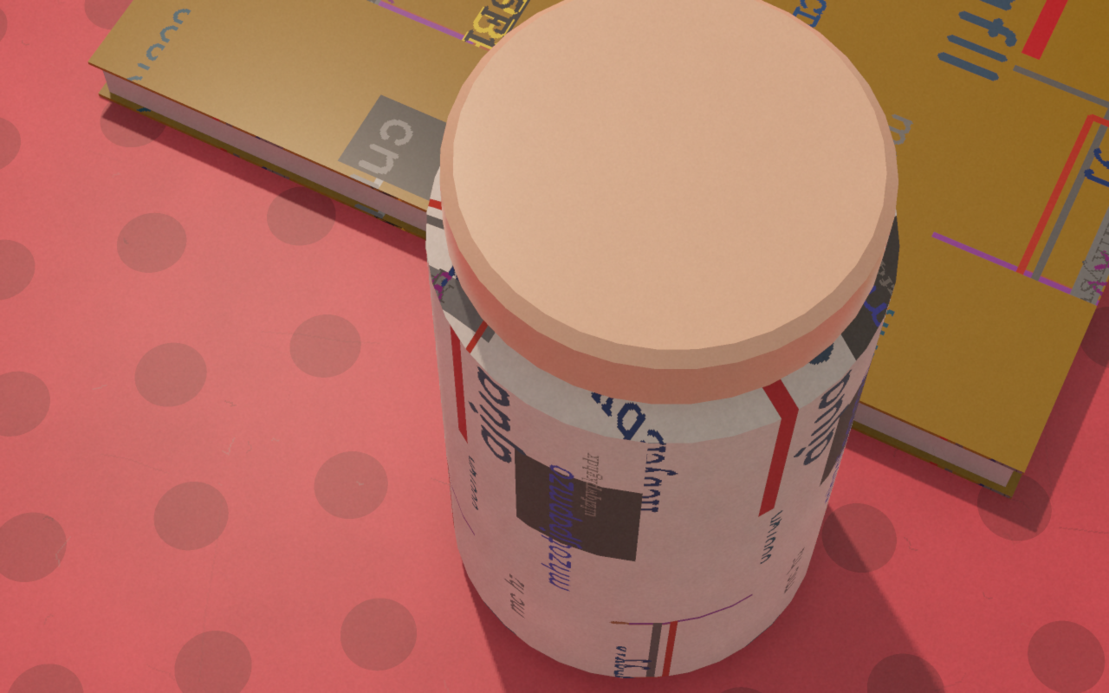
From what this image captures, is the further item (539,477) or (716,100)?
(539,477)

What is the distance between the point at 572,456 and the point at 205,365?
0.468 ft

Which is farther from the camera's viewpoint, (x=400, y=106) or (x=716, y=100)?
(x=400, y=106)

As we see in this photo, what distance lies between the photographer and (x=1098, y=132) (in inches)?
17.47

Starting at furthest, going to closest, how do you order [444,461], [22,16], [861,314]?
[22,16] > [444,461] > [861,314]

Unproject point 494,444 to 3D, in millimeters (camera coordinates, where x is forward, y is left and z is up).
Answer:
(327, 9, -15)

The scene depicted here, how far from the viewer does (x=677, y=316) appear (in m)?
0.287

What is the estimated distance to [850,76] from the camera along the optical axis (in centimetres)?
30.6

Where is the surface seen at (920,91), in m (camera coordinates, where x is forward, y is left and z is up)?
(0.448, -0.079, 0.055)

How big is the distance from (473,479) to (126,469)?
0.101m

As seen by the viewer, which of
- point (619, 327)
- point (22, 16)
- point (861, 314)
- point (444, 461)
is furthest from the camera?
point (22, 16)

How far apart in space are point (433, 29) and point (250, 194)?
2.13 inches

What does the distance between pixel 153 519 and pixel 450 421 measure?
9.5cm

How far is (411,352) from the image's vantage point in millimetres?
433

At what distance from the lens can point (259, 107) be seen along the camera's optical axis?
0.446 meters

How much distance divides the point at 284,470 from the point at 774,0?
0.150 m

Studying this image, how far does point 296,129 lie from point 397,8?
0.125 feet

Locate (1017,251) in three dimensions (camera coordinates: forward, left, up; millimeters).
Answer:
(430, -96, 20)

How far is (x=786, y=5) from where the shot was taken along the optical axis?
45.9 cm

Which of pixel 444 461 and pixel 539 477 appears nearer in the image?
pixel 539 477

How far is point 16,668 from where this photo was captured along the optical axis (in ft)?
1.314

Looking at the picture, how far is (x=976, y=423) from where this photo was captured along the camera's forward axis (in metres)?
0.412

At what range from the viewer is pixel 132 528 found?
1.359 ft
